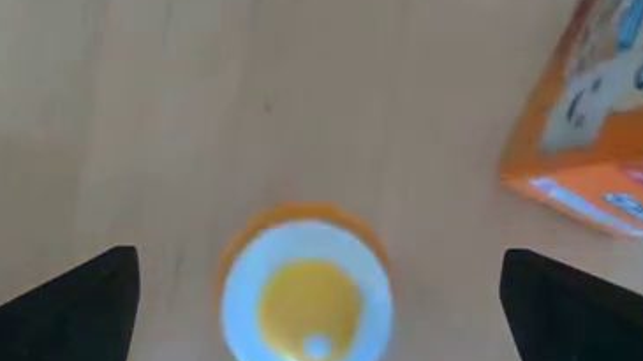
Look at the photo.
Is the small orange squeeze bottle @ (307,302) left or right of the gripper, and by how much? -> Left: 0.005 m
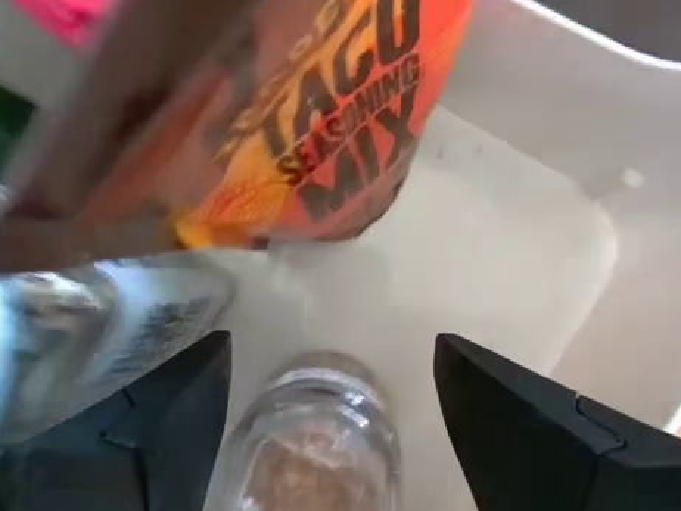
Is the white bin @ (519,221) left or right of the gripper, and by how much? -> Right: 0.062 m
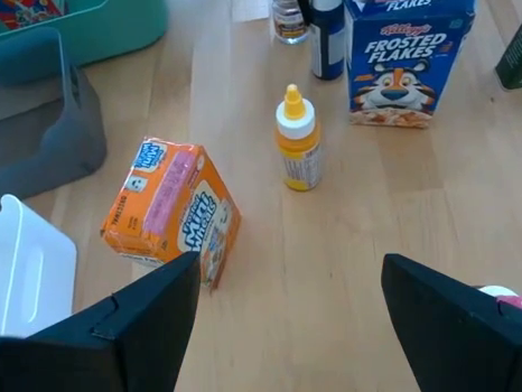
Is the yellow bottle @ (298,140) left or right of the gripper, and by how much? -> Right: 0.019 m
